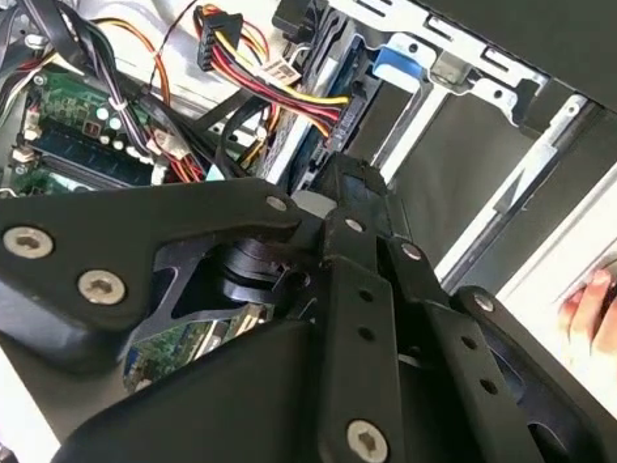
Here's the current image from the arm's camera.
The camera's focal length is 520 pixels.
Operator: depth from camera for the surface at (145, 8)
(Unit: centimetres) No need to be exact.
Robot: approx. 32 centimetres
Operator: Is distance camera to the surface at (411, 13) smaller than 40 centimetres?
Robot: yes
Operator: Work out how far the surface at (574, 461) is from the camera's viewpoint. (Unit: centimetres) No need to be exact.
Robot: approx. 9 centimetres
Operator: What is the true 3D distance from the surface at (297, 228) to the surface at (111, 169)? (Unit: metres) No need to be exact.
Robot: approx. 0.26 metres
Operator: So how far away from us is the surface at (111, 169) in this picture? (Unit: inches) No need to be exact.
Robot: approx. 13 inches
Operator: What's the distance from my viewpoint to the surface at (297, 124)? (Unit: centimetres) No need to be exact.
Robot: approx. 20 centimetres
